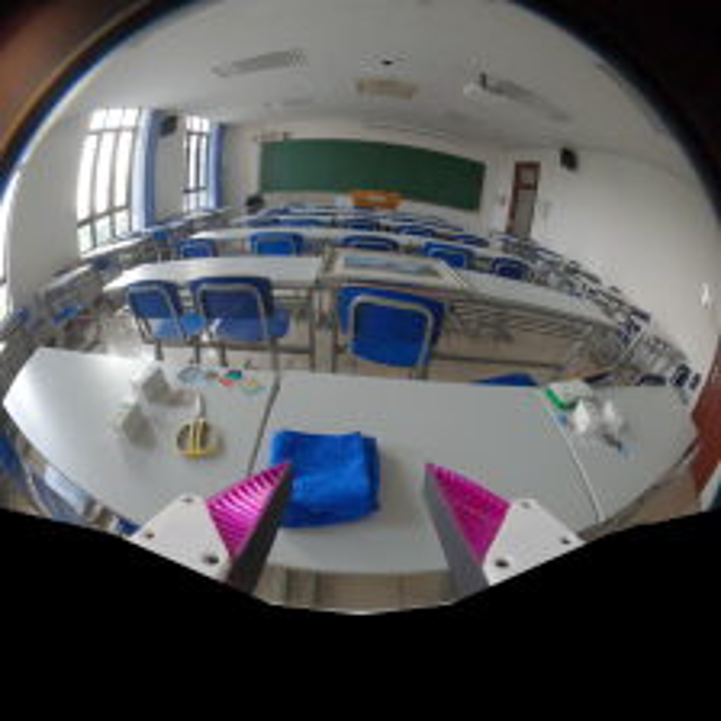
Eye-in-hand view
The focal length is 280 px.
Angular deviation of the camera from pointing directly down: 55°
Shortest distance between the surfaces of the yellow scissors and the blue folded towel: 10.6 cm
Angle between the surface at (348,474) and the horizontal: 25°
